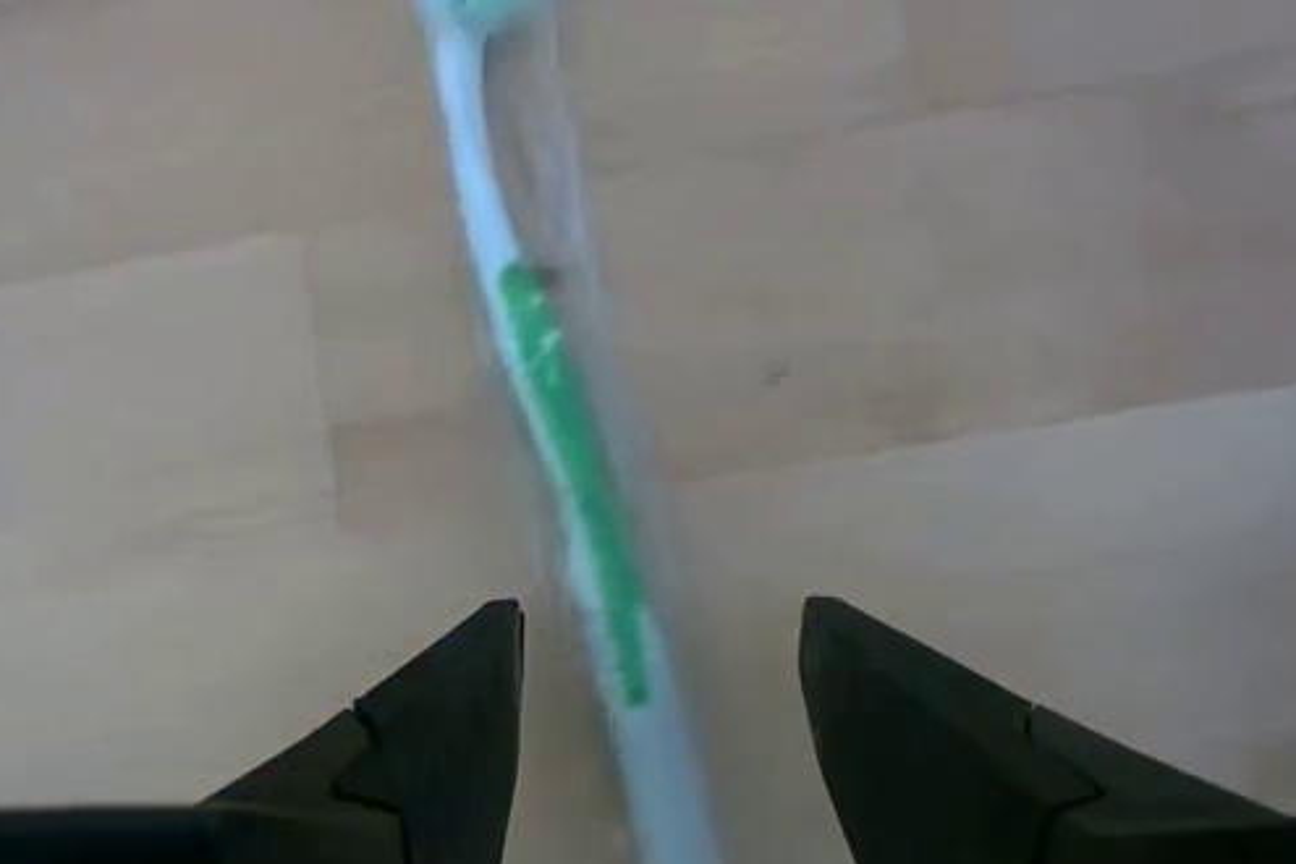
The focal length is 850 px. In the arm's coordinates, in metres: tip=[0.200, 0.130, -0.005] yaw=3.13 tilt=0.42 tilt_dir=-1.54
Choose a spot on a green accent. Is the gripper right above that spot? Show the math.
Green accent: at (569, 459)
Going straight down, the gripper lands at: (652, 622)
Error right in the picture ≈ -0.011 m
Error up in the picture ≈ 0.023 m
Picture right, in the arm's axes = (cos(yaw), sin(yaw)) = (cos(3.13), sin(3.13)) = (-1.000, 0.012)
Picture up, in the arm's axes = (-sin(yaw), cos(yaw)) = (-0.012, -1.000)
Move = error right × picture right + error up × picture up = -0.011 × (-1.000, 0.012) + 0.023 × (-0.012, -1.000) = (0.011, -0.023) m
Target = tip + move = (0.200, 0.130) + (0.011, -0.023) = (0.211, 0.107) m
Distance to move = √(0.011² + (-0.023)²) = 0.025 m
Lined up (within 0.02 m)? 0.025 ≥ 0.02, so no
